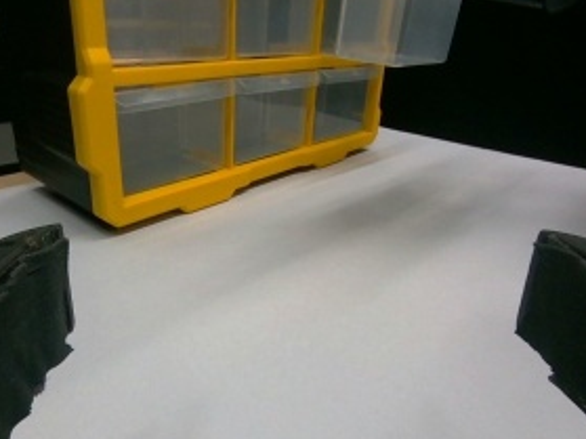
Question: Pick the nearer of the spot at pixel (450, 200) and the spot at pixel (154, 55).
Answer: The spot at pixel (154, 55).

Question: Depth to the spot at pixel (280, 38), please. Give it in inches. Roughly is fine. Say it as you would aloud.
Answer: Seventeen inches.

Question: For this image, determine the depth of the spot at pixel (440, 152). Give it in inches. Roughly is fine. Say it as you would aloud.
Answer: Twenty-five inches.

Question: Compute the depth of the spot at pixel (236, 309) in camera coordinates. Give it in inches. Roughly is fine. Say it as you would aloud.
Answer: Ten inches.

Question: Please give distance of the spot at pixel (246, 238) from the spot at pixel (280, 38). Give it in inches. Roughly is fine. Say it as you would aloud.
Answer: Eight inches.

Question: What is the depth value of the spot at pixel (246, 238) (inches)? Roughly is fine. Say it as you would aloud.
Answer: Fourteen inches.

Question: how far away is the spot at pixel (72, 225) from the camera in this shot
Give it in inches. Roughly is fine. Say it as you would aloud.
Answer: Fourteen inches.

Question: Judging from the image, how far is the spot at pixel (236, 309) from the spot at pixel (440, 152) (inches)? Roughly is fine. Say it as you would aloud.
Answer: Eighteen inches.

